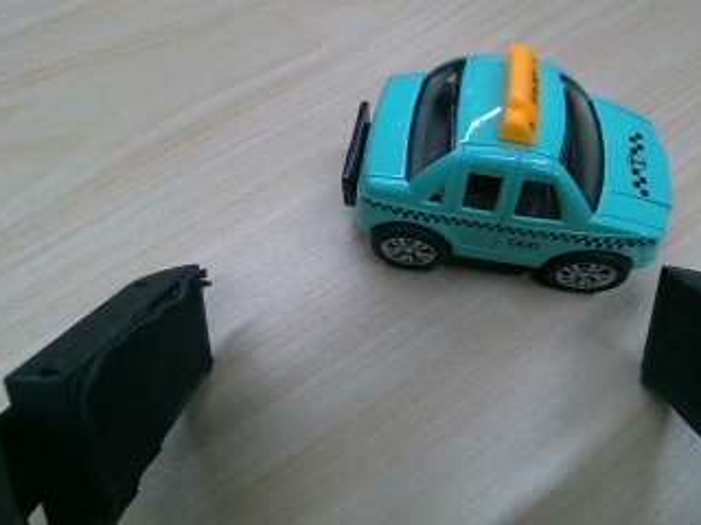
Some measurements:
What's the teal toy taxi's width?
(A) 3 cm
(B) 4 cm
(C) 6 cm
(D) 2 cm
B
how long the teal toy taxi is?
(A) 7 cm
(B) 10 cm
A
